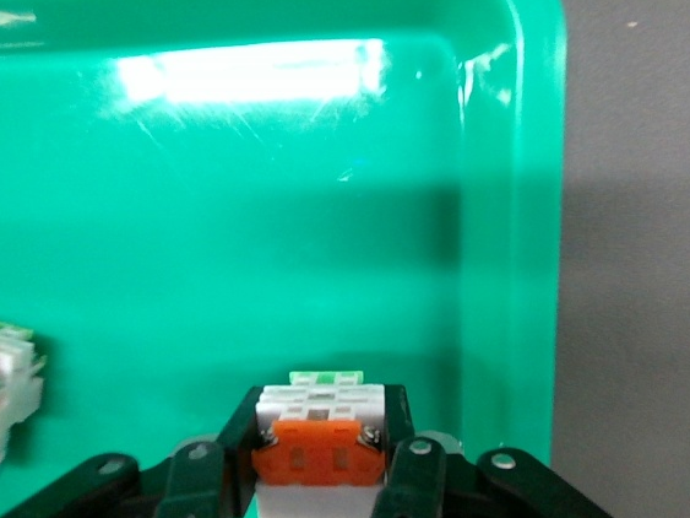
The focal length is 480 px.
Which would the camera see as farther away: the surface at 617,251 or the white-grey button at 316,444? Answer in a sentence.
Between the surface at 617,251 and the white-grey button at 316,444, the one lying at greater depth is the surface at 617,251.
